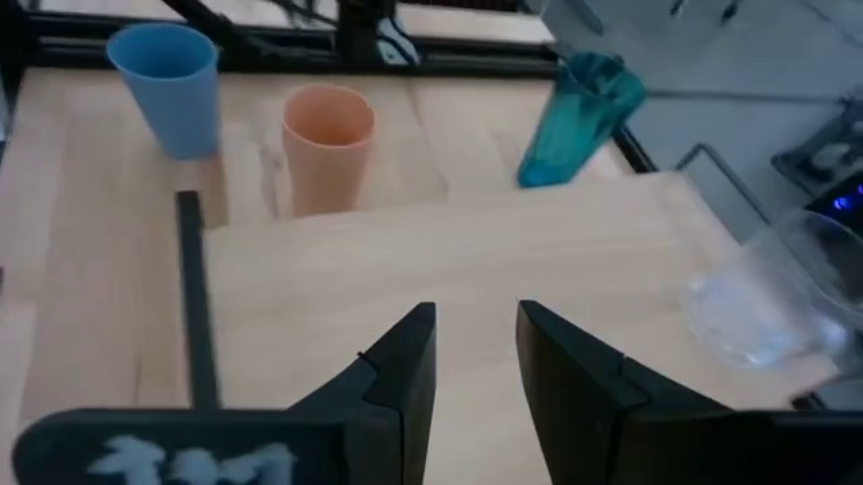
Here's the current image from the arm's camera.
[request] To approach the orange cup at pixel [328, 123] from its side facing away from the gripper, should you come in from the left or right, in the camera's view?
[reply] Left.
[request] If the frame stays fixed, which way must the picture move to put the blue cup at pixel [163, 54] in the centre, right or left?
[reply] Right.
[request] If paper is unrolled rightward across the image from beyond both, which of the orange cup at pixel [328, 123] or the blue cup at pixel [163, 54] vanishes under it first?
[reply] The blue cup.
